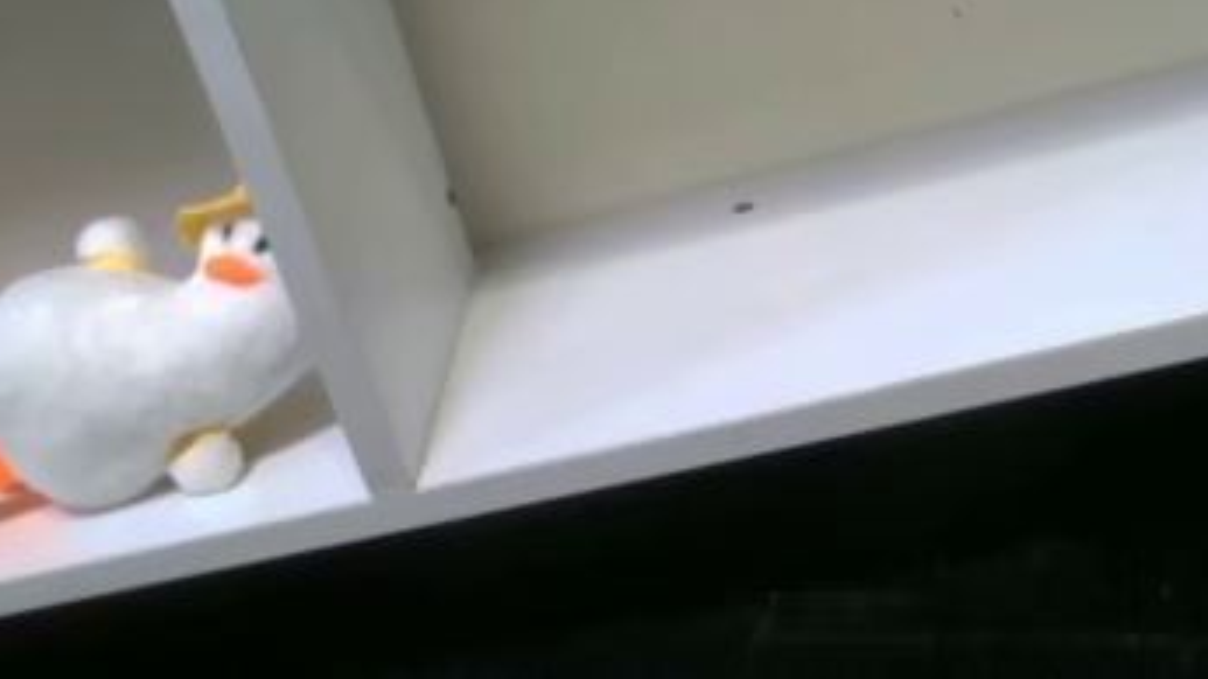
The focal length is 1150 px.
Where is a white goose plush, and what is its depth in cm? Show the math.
Location: (124, 362)
Edge pixels: (46, 272), (98, 505)
Size in pixels = √((98 - 46)² + (505 - 272)²) = 239 px
Physical size ≈ 7.3 cm
Depth = focal length × physical size / size in pixels = 1150 × 7.3 / 239 = 35.1 cm
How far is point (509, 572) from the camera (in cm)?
42.4
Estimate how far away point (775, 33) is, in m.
0.46
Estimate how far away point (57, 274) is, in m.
0.35
